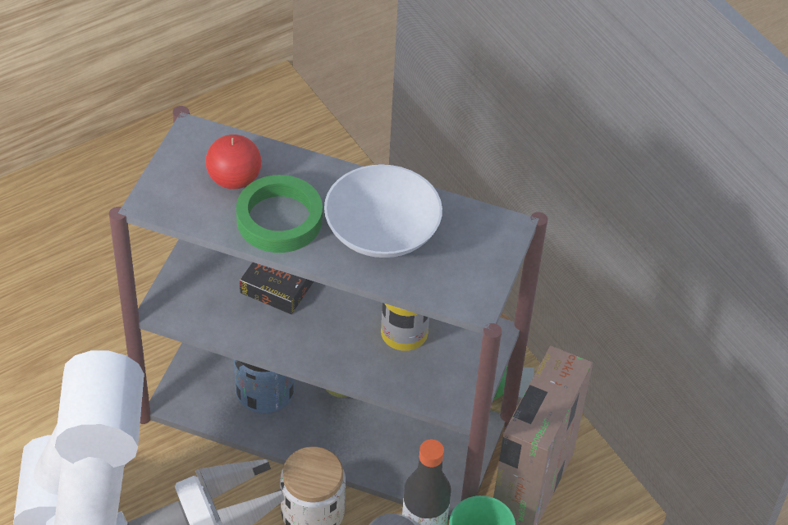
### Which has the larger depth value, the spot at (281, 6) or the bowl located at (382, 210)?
the spot at (281, 6)

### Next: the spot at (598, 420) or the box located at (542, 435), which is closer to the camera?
the box located at (542, 435)

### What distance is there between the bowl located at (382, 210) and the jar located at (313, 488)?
0.40 m

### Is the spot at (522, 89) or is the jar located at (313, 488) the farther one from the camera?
the spot at (522, 89)

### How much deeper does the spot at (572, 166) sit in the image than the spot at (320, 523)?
0.40 m

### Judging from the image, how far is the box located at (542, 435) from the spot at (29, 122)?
0.99 m

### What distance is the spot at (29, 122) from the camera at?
2.69 m

